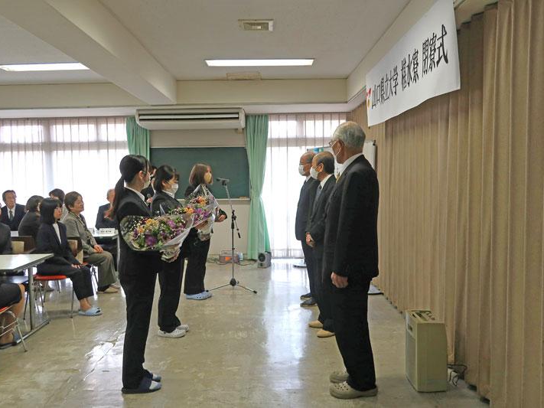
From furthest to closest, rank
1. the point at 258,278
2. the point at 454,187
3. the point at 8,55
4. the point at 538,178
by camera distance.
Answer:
the point at 258,278
the point at 8,55
the point at 454,187
the point at 538,178

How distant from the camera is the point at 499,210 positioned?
7.94ft

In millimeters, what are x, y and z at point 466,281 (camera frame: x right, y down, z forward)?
(1256, 500, 2810)

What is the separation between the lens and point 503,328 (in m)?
2.38

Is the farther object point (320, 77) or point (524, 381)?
point (320, 77)

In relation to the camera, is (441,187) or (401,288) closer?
(441,187)

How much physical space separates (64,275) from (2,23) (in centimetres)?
246

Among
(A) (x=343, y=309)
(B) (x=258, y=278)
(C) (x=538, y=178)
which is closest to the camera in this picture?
(C) (x=538, y=178)

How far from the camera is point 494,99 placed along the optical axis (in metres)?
2.47

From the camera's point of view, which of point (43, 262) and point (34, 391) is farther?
point (43, 262)

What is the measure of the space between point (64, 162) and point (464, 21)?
6901 millimetres

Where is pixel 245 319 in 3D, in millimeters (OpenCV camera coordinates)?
(-259, 1147, 4265)

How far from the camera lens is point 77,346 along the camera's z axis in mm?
3610

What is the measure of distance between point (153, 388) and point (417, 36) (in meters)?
3.12

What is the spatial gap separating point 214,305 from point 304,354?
1640 millimetres

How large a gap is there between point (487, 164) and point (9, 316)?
3.85 metres

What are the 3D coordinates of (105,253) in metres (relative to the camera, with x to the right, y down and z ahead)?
(-2.12, 0.63, 5.42)

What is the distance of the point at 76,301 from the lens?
5136mm

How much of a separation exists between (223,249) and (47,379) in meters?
4.76

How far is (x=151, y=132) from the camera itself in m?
7.57

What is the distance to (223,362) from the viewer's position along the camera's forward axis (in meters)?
3.26

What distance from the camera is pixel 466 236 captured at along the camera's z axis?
2844mm

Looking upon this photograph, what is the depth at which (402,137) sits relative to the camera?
4245mm
